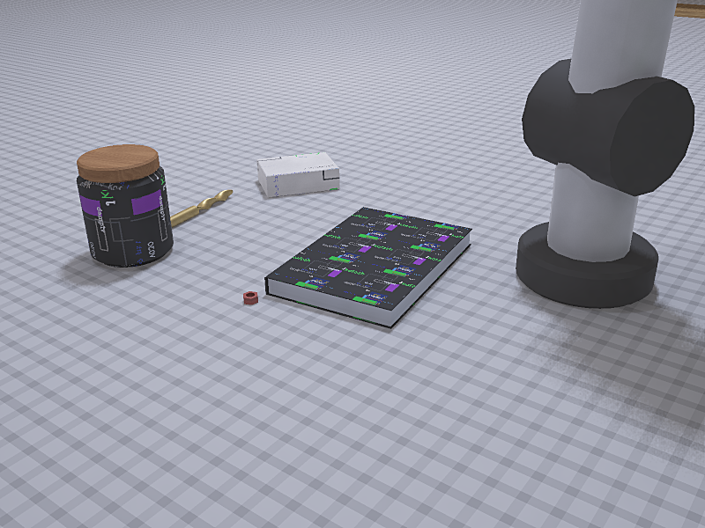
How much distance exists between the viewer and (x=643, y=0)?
55.6 cm

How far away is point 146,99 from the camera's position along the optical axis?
134.5 cm

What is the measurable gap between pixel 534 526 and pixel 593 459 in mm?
76

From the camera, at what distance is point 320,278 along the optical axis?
66.6 cm

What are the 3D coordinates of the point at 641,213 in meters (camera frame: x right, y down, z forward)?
(0.331, -0.058, 0.840)

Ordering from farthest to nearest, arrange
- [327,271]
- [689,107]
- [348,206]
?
1. [348,206]
2. [327,271]
3. [689,107]

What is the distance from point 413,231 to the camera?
75.6cm

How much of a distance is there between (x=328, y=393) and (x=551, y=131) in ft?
0.963

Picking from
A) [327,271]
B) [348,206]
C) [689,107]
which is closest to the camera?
[689,107]

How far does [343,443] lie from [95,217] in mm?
362

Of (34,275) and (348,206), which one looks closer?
(34,275)

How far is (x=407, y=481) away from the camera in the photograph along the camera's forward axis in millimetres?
461

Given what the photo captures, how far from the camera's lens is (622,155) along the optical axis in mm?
583

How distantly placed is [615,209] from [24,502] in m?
0.504

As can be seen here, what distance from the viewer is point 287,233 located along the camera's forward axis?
0.801m

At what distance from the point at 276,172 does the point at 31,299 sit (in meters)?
0.333

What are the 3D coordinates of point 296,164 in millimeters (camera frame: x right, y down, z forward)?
(-70, -126, 922)

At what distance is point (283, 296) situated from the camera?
26.46 inches

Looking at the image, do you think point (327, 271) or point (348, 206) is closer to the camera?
point (327, 271)

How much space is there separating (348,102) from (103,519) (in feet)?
3.228

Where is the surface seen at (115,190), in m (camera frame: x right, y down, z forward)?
(-0.223, -0.069, 0.690)

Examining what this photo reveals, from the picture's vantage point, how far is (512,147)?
106.3cm
